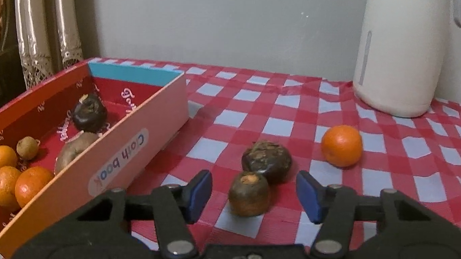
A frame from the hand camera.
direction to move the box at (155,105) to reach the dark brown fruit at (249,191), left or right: right
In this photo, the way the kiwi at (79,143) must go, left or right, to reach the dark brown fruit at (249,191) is right.
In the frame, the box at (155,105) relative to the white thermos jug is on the left.
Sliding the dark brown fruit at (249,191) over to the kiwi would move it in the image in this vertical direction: up.
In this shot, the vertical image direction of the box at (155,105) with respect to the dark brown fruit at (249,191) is up.
